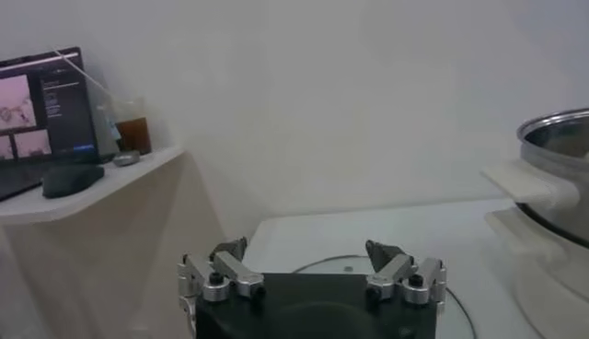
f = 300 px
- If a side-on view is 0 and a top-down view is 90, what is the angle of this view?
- 19 deg
